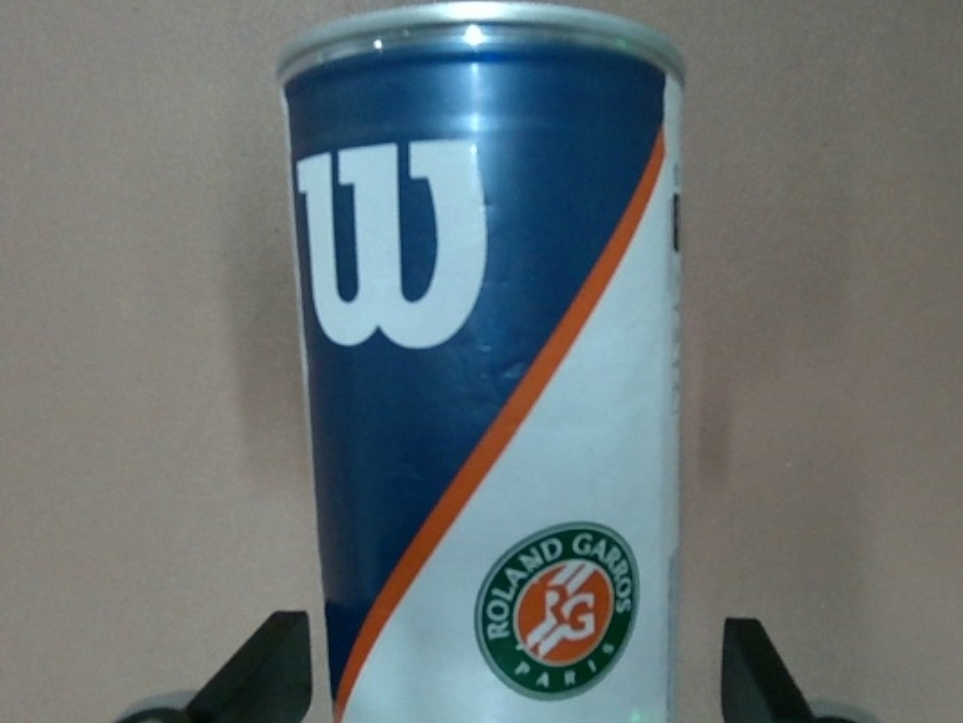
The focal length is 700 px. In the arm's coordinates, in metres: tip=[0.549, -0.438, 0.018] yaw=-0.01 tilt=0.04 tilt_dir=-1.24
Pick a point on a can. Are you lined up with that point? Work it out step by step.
Can: at (492, 367)
Where the gripper would land: (518, 657)
Error right in the image ≈ 0.001 m
Error up in the image ≈ 0.073 m
Image right, in the arm's axes = (cos(yaw), sin(yaw)) = (cos(-0.01), sin(-0.01)) = (1.000, -0.010)
Image up, in the arm's axes = (-sin(yaw), cos(yaw)) = (0.010, 1.000)
Move = error right · image right + error up · image up = 0.001 · (1.000, -0.010) + 0.073 · (0.010, 1.000) = (0.002, 0.073) m
Target = tip + move = (0.549, -0.438) + (0.002, 0.073) = (0.551, -0.365) m
Length of the move = √(0.002² + 0.073²) = 0.073 m
Lined up (within 0.02 m)? 0.073 ≥ 0.02, so no
